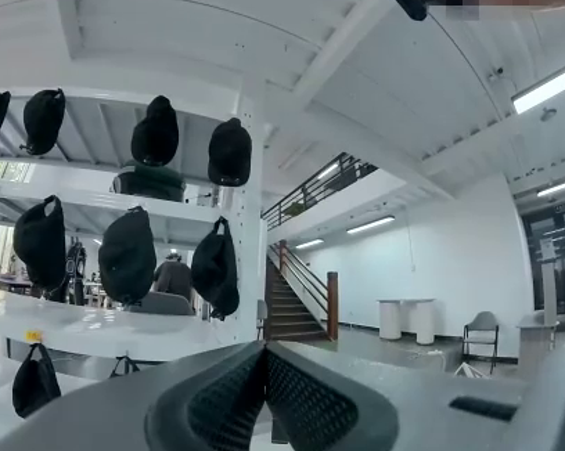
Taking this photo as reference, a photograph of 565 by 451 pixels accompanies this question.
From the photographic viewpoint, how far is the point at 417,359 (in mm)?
2161

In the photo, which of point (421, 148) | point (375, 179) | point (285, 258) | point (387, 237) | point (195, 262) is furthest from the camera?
point (285, 258)

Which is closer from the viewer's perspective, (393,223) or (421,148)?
(421,148)

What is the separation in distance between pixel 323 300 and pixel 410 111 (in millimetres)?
3578

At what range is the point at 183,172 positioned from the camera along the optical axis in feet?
3.72

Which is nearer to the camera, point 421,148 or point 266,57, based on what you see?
point 266,57

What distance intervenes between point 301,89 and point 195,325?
1.84 m

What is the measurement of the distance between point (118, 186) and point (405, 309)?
4.40m

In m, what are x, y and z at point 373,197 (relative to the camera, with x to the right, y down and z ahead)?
(1.468, -0.467, 3.288)

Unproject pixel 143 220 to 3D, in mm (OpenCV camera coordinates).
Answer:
(-358, -17, 470)

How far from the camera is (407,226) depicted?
3.84 m

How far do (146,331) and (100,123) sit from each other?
89.0 centimetres

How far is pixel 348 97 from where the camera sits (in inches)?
69.38

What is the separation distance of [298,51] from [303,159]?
3385 millimetres

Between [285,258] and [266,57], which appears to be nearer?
[266,57]

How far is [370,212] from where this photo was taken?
4.41 metres

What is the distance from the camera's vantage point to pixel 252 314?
1.01 meters

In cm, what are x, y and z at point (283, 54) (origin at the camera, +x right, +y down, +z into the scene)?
(3.5, -131.4, 137.2)

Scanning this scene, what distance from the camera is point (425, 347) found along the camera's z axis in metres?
2.63

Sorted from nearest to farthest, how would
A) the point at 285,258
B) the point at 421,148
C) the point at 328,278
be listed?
the point at 421,148, the point at 328,278, the point at 285,258

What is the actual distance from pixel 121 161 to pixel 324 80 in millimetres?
1517

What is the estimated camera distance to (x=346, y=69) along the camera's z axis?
1.49m

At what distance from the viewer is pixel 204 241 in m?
0.56
